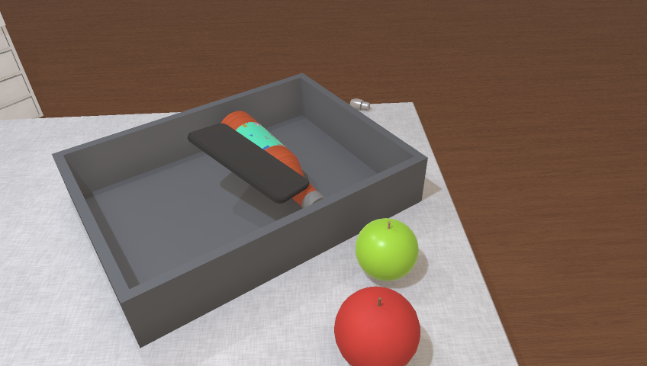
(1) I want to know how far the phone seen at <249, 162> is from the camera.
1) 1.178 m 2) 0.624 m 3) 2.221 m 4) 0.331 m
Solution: 2
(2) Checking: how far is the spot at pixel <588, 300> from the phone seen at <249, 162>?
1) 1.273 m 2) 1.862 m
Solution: 1
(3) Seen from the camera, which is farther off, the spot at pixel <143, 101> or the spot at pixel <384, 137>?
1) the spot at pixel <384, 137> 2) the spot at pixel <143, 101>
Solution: 2
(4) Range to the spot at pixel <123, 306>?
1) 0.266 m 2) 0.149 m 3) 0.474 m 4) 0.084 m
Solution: 3
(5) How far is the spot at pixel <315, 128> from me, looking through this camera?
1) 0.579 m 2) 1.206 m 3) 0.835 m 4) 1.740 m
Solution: 3
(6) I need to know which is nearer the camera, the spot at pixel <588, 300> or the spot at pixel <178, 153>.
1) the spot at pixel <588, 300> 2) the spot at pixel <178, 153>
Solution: 2
